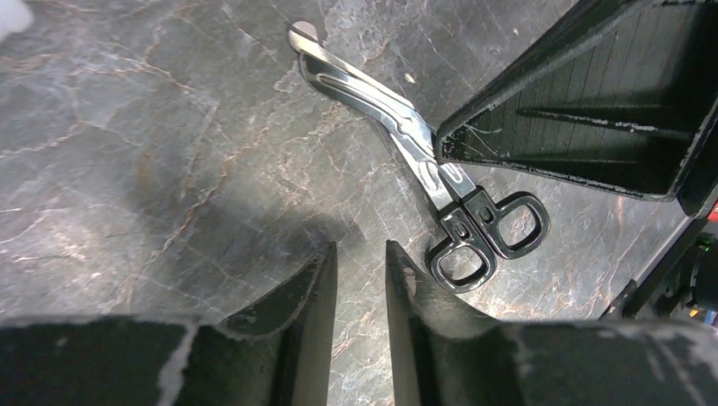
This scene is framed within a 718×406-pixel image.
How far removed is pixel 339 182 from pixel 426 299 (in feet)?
0.250

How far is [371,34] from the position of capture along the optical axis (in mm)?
149

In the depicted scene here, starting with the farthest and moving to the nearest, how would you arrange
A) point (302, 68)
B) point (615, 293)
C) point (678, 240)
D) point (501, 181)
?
point (678, 240) → point (615, 293) → point (501, 181) → point (302, 68)

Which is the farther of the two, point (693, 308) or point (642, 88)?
point (693, 308)

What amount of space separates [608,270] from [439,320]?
0.259m

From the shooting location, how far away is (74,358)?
0.104ft

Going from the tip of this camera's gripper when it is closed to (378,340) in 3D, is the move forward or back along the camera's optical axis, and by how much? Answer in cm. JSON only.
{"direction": "forward", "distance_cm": 2.5}

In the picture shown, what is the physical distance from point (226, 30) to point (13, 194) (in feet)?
0.261

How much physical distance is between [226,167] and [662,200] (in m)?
0.147

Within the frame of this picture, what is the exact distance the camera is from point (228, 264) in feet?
0.441

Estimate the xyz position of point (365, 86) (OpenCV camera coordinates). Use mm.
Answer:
(0, -47, 147)

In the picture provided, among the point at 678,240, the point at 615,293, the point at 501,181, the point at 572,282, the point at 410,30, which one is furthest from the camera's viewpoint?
the point at 678,240

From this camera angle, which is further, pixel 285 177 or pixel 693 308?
pixel 693 308

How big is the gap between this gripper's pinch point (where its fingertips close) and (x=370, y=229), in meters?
0.016

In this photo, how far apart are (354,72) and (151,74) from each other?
7.2 cm

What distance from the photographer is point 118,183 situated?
0.114 m

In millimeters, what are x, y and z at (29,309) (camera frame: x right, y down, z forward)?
(-100, 31, 108)

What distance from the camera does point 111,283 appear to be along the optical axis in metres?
0.117

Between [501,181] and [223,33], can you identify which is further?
[501,181]

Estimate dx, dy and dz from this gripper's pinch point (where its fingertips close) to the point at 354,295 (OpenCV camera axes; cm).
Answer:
(-0.3, 2.2, 1.4)

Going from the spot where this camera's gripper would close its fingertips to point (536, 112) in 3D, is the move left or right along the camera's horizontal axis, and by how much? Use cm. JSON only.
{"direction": "right", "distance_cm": 6.2}

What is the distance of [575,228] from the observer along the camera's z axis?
24.0cm

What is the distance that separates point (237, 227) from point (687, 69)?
151mm

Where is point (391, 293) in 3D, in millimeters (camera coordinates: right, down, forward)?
(9, 32, 129)

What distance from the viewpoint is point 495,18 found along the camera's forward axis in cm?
18.0

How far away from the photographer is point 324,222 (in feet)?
0.496

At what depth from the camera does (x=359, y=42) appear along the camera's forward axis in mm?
147
